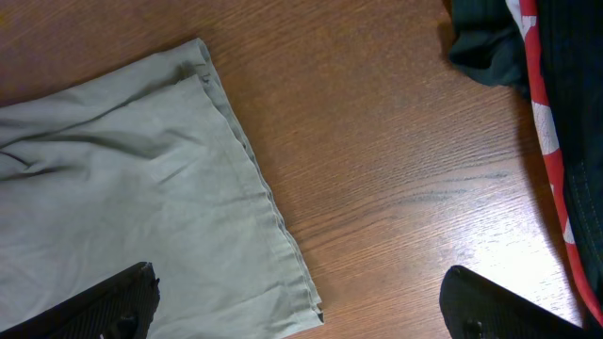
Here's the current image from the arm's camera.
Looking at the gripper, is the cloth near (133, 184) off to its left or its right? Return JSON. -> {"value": "left"}
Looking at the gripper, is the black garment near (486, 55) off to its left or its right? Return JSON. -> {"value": "right"}
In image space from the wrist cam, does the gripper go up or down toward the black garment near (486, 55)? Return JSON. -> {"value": "up"}
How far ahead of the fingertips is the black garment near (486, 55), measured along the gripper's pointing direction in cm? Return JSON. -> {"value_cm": 16.7}
